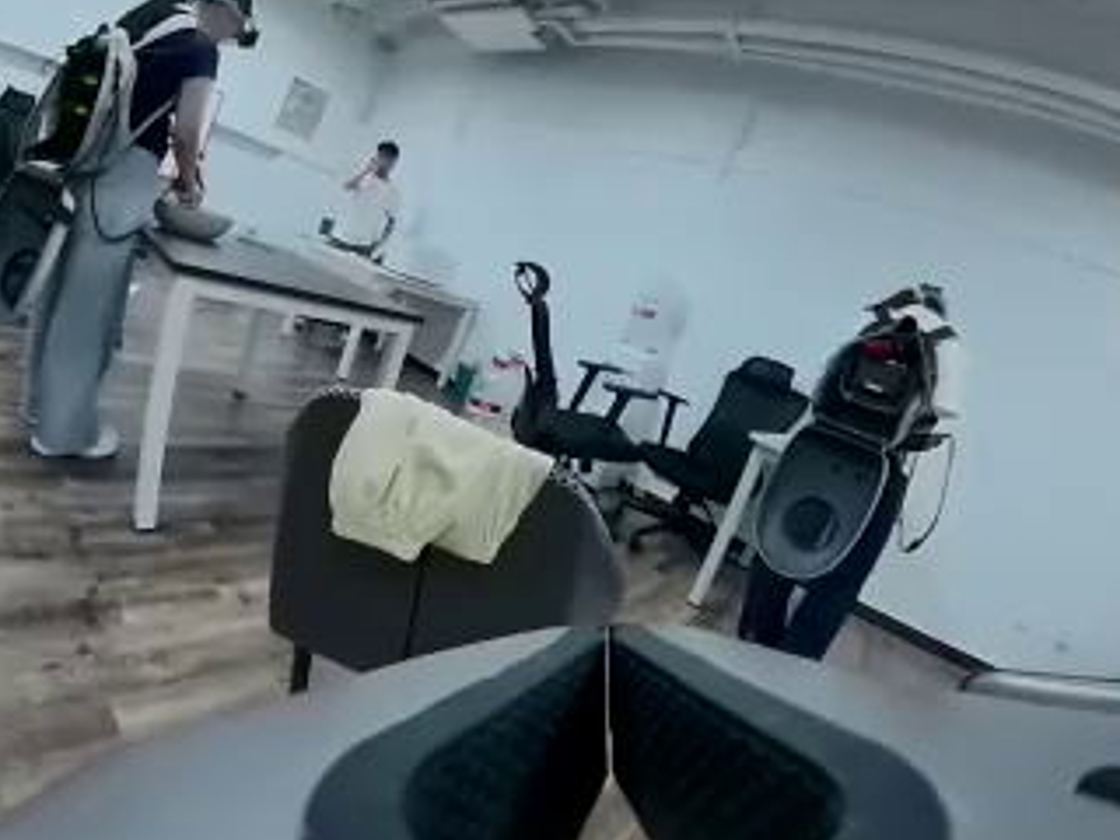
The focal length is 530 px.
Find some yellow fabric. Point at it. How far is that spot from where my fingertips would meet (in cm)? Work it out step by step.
Where the fingertips would meet: pixel (637, 617), depth ≈ 11.0 cm
Yellow fabric: pixel (418, 477), depth ≈ 43.3 cm
Ahead = object depth - fingertip depth = 43.3 - 11.0 = 32.3 cm
Right of the fingertips ≈ -16.3 cm
Down from the fingertips ≈ 3.5 cm
Total distance = sqrt(ahead^2 + right^2 + down^2) = sqrt(32.3^2 + (-16.3)^2 + 3.5^2) = 36.3 cm
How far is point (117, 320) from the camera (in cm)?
124.2
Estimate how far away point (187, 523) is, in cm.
124.7
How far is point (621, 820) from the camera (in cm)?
89.1
